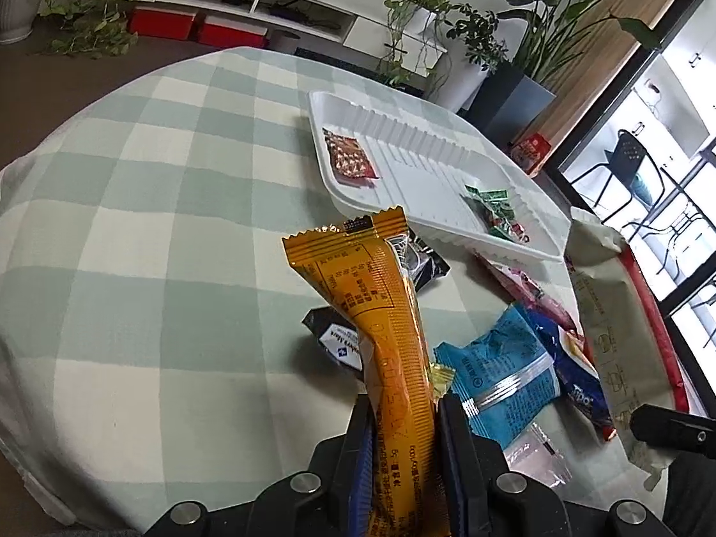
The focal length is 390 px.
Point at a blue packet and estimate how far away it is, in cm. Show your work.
Pixel: (509, 354)
Edge pixels: (480, 337), (528, 424)
Span in the image = sqrt((528 - 480)**2 + (424 - 337)**2) = 99 px
Actual span ~ 7.4 cm
Depth = focal length * actual span / span in the image = 390 * 7.4 / 99 = 29.2 cm
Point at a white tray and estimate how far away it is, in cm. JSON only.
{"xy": [424, 170], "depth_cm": 48.2}
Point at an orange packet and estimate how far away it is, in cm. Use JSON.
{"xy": [349, 265], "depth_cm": 12.6}
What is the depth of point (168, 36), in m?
1.504
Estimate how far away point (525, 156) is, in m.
2.458
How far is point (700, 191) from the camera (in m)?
2.625
